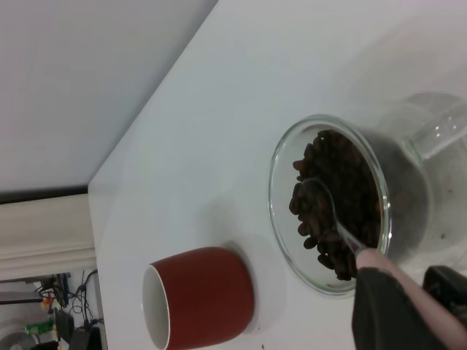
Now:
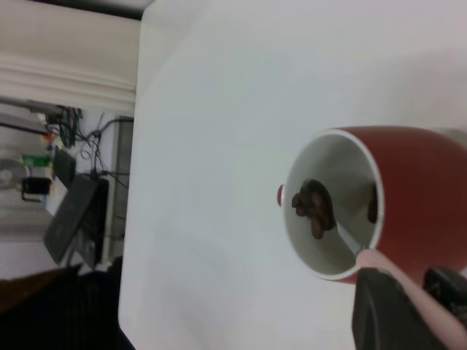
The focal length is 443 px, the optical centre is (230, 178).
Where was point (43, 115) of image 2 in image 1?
[39, 283]
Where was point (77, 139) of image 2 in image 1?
[70, 297]
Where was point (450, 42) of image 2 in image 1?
[217, 192]
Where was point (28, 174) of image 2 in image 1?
[36, 342]
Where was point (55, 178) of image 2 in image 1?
[60, 339]
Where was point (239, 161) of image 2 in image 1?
hidden
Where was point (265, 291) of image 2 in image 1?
out of view
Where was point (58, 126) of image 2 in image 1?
[52, 289]
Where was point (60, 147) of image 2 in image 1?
[58, 308]
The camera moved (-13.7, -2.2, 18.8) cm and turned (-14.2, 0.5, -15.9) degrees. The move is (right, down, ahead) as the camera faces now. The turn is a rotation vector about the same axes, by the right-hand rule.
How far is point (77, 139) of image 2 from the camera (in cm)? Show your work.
Same point in image 1: (70, 297)
Lens distortion: small
Corrected for the turn = (70, 297) rotated by (14.2, -0.5, 15.9) degrees = (58, 139)
Shift in x = 58 - 77 = -19 px
Pixels from centre = 58 - 230 = -172 px
Depth = (focal length * move right - pixels from centre * move ahead) / shift = (443 * (-13.7) - (-172) * 18.8) / (-19) = (-6069.1 - (-3233.6)) / (-19) = -2835.5 / (-19) = 149.2 cm
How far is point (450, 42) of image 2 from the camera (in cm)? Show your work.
Same point in image 1: (217, 192)
Lens distortion: small
Corrected for the turn = (217, 192) rotated by (14.2, -0.5, 15.9) degrees = (225, 77)
Shift in x = 225 - 450 = -225 px
Pixels from centre = 225 - 230 = -5 px
Depth = (focal length * move right - pixels from centre * move ahead) / shift = (443 * (-13.7) - (-5) * 18.8) / (-225) = (-6069.1 - (-94)) / (-225) = -5975.1 / (-225) = 26.6 cm
